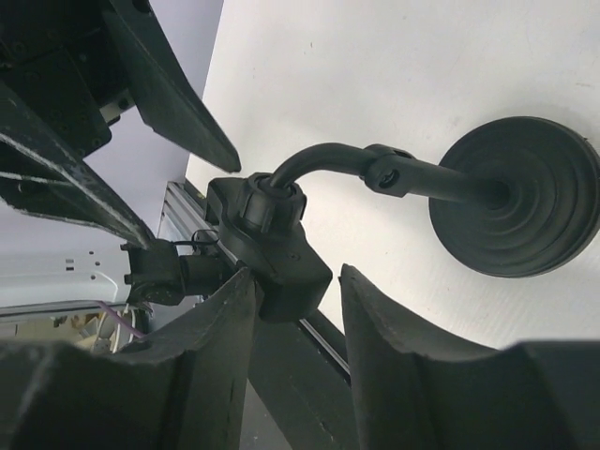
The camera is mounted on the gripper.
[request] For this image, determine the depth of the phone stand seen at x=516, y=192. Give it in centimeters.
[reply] About 24.4 centimeters.
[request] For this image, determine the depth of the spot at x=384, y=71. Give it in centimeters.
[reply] About 35.0 centimeters.
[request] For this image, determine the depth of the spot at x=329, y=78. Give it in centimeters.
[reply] About 41.0 centimeters.
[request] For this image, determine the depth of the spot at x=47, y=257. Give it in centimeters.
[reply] About 42.0 centimeters.
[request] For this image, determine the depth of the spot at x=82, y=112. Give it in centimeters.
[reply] About 17.7 centimeters.
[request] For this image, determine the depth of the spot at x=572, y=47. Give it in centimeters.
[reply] About 23.3 centimeters.
